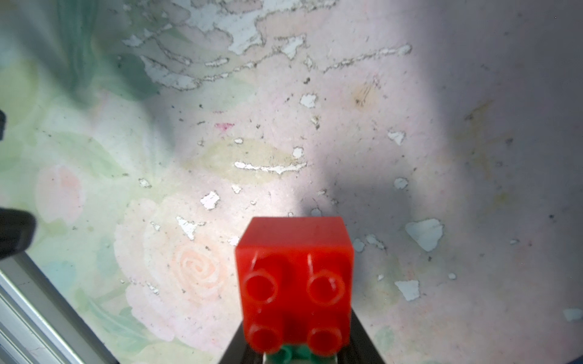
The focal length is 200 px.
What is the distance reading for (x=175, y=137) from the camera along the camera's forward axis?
117 mm

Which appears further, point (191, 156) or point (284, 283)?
point (191, 156)

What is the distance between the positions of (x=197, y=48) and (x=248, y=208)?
83 millimetres

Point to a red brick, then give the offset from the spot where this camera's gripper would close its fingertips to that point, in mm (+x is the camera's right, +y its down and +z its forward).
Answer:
(294, 277), offset (0, -26, -35)

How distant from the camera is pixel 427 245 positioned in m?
0.117

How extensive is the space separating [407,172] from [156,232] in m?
0.155

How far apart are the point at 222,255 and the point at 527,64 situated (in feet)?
0.601

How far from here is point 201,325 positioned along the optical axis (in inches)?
5.73

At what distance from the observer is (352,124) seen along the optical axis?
10.6cm

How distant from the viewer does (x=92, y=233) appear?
0.136 m

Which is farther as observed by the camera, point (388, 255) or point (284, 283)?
point (388, 255)

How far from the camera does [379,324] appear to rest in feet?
0.432

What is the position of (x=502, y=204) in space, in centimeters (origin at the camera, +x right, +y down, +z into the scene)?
(11.1, 0.9, 10.8)

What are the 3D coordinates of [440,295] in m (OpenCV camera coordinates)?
(0.089, 0.062, 0.123)

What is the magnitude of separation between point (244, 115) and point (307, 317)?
9.2 cm

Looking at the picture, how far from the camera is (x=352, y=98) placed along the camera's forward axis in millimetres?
104

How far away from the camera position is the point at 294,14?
98 mm

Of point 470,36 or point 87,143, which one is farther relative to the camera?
point 87,143
